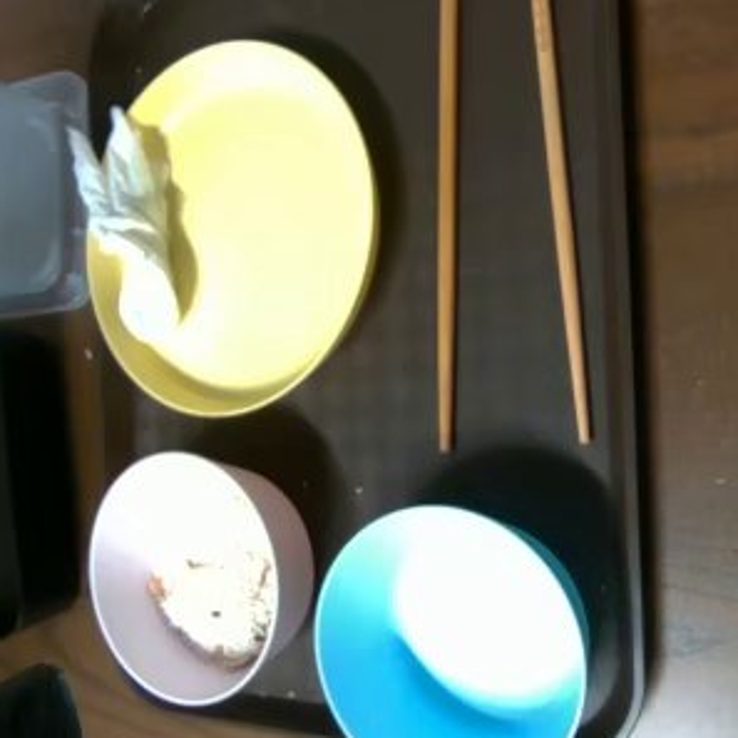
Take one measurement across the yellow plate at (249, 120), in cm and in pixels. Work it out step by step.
Actual size ≈ 18.4 cm
Edge pixels: (185, 412), (291, 52)
Size in the image = √((291 − 185)² + (412 − 52)²) = 375 px
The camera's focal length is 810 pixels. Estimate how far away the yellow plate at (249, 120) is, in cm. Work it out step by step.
Depth = focal length × actual size ÷ size in the image = 810 × 18.4 ÷ 375 = 39.7 cm
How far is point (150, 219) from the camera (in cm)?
41.9
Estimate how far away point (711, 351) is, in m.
0.317
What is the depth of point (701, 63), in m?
0.315
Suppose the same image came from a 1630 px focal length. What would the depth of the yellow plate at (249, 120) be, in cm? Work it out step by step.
Depth = focal length × actual size ÷ size in the image = 1630 × 18.4 ÷ 375 = 80.0 cm
